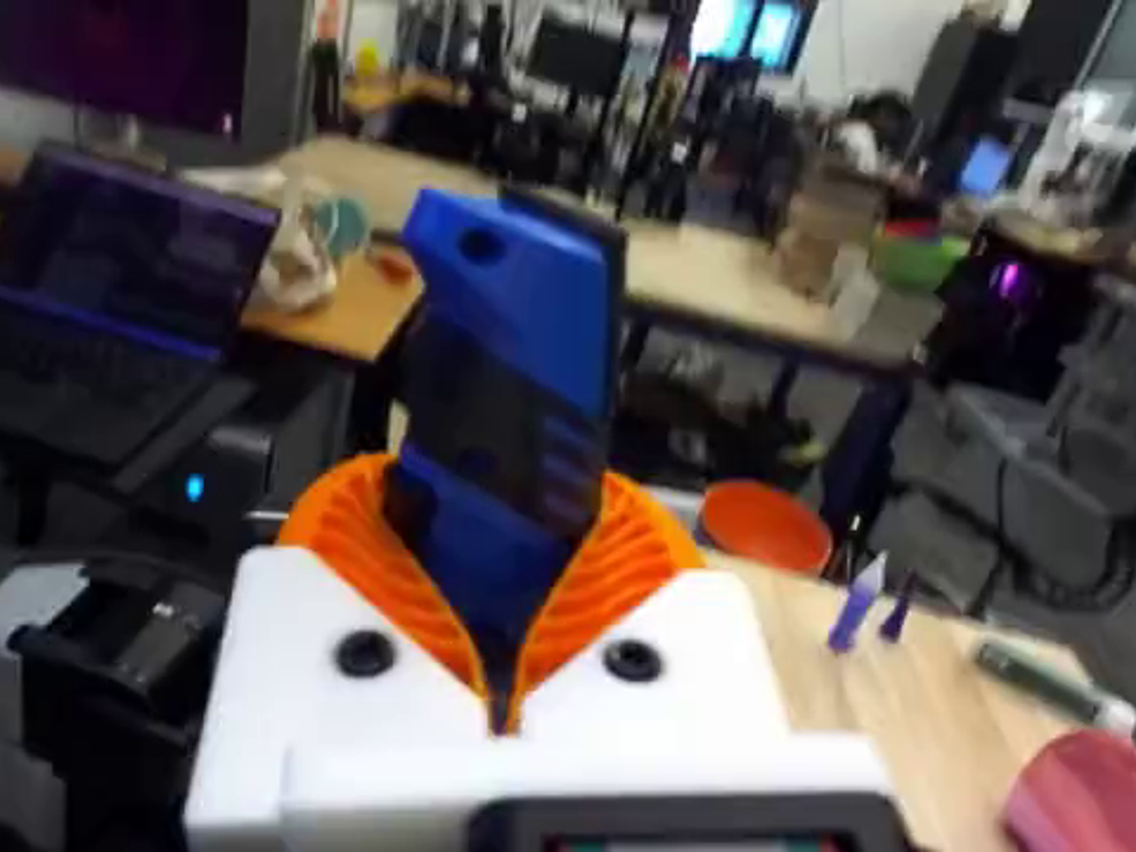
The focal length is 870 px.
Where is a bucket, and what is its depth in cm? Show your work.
Position in the image: (765, 524)
Edges: (702, 503), (832, 547)
Size in pixels = sqrt((832 - 702)^2 + (547 - 503)^2) = 137 px
True size: about 15.1 cm
Depth = focal length * true size / size in pixels = 870 * 15.1 / 137 = 95.9 cm
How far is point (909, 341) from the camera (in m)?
2.024
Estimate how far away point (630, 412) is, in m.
2.698
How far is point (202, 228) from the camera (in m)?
0.952
